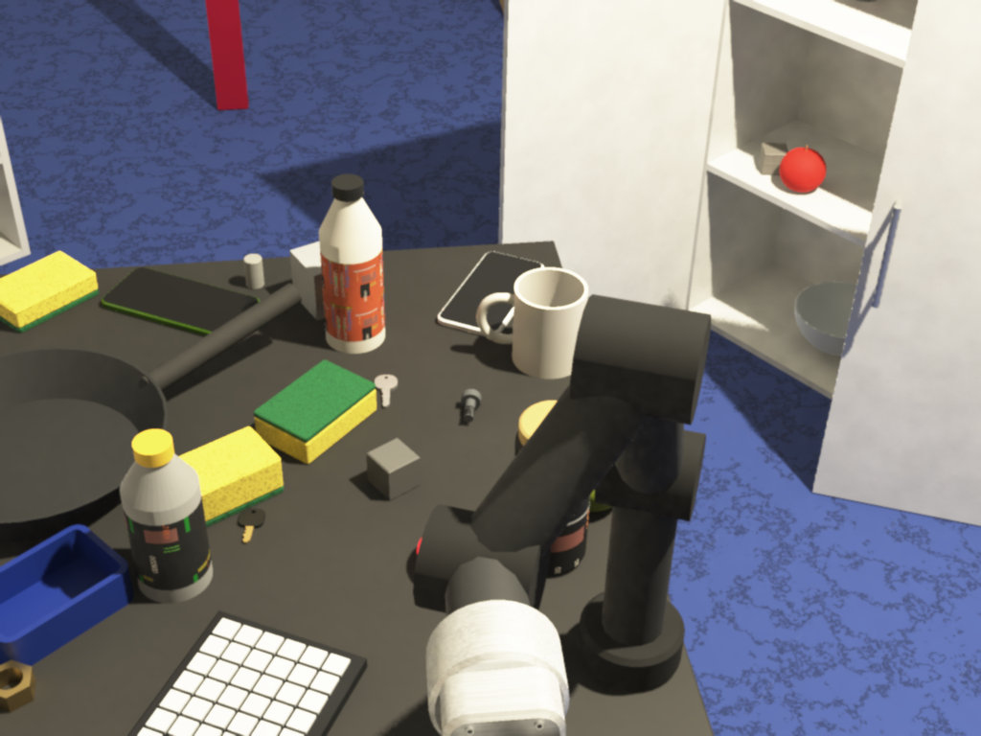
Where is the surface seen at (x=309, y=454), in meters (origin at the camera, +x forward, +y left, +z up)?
(1.256, 0.164, -0.079)

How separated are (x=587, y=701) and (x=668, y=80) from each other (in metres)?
1.400

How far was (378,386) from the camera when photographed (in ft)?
4.422

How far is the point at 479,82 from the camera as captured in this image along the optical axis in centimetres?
331.7

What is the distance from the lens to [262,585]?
114.3cm

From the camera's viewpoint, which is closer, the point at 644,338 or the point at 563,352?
the point at 644,338

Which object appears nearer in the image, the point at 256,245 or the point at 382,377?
the point at 382,377

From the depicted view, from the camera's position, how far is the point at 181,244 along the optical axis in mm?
2733

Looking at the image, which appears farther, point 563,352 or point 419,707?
point 563,352

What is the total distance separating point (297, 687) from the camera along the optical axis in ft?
3.408

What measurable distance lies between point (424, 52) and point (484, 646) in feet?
9.510

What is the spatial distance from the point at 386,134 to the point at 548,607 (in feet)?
6.956

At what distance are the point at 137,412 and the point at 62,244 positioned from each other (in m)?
1.547

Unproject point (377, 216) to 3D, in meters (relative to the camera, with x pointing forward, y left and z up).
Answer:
(2.830, 0.230, 0.310)

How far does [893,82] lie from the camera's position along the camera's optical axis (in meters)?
2.322

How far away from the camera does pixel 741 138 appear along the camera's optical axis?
2412 millimetres

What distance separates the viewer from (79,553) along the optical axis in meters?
1.158
